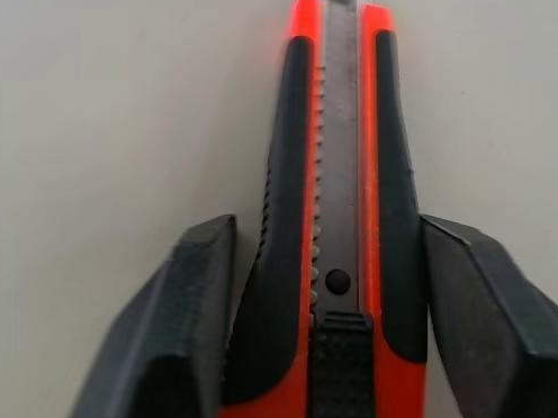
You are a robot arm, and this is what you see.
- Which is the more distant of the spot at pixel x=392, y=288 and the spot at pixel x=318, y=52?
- The spot at pixel x=318, y=52.
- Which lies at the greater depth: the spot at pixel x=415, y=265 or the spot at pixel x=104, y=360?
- The spot at pixel x=415, y=265.
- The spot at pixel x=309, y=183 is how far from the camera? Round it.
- 9 cm.
